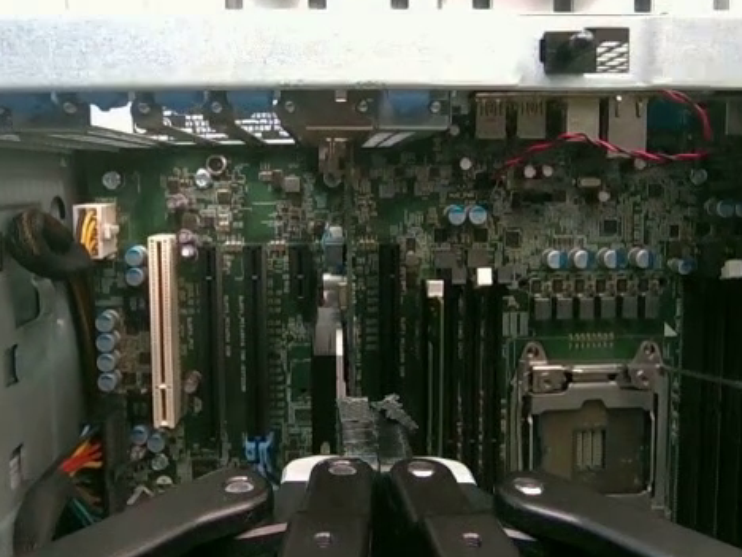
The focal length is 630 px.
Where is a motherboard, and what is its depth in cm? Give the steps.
Location: (485, 273)
Edges: (96, 295), (683, 305)
Size in pixels = sqrt((683 - 96)^2 + (305 - 295)^2) = 587 px
Physical size ≈ 27.4 cm
Distance from the camera = focal length * physical size / size in pixels = 630 * 27.4 / 587 = 29.4 cm
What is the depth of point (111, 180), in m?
0.282
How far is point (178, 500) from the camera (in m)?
0.096
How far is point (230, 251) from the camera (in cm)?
28.6
